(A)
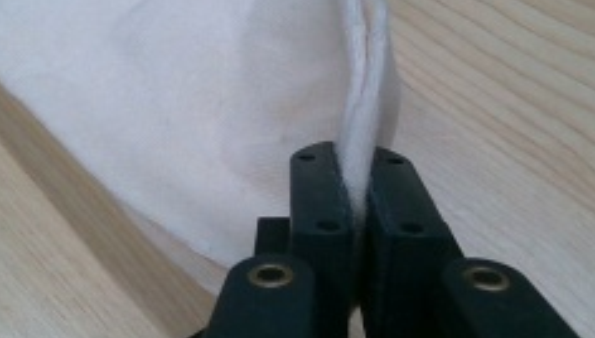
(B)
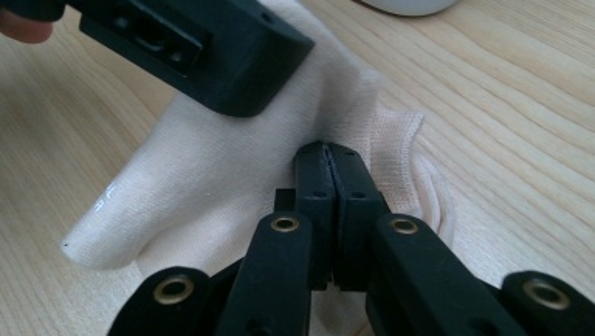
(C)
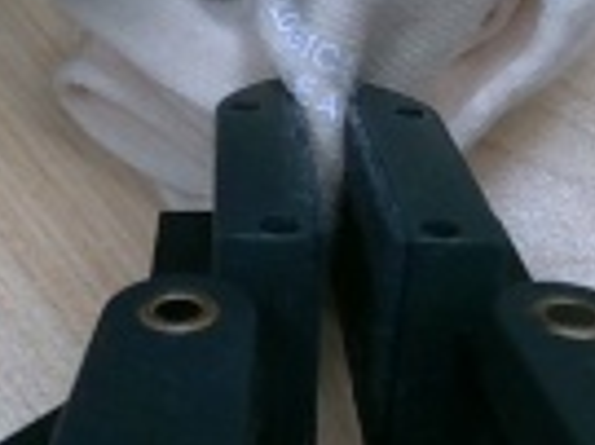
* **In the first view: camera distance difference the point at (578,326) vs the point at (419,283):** 46 millimeters
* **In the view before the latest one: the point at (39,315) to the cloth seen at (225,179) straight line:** 80 millimeters
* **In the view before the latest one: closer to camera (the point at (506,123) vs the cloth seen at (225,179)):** the cloth seen at (225,179)
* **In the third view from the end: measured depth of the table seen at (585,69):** 158 millimeters
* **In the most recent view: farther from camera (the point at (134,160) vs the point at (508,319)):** the point at (134,160)
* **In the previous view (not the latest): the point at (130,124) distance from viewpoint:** 138 millimeters
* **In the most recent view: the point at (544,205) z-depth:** 114 millimeters
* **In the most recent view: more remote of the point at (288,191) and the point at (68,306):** the point at (68,306)
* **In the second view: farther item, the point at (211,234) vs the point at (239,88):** the point at (211,234)
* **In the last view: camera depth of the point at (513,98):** 107 millimeters
